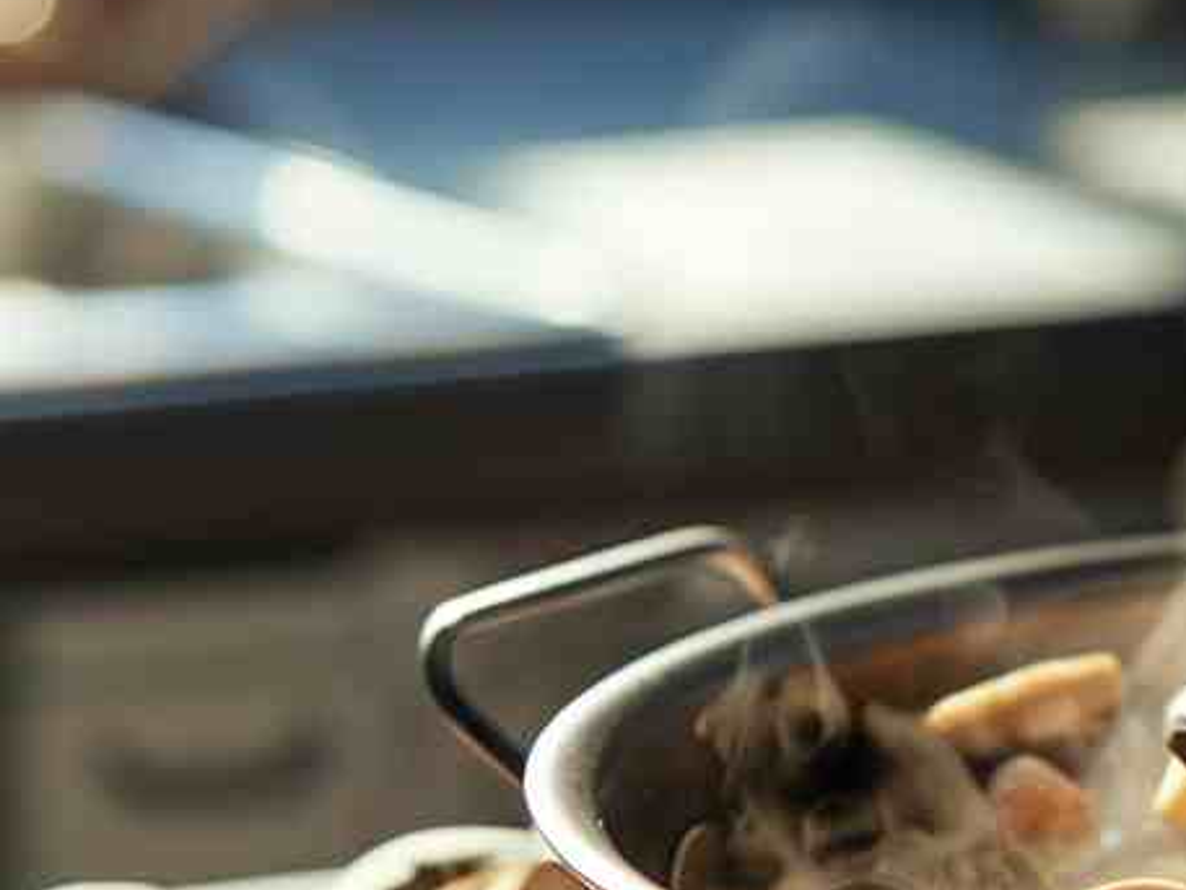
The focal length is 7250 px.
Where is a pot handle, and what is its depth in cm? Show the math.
Pixel: (559, 595)
Endpoints: (426, 683), (738, 535)
Size in pixels = √((738 − 426)² + (683 − 535)²) = 345 px
True size ≈ 5.4 cm
Depth = focal length × true size ÷ size in pixels = 7250 × 5.4 ÷ 345 = 113.5 cm
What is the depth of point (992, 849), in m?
1.166
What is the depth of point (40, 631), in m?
1.745
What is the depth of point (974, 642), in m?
1.212
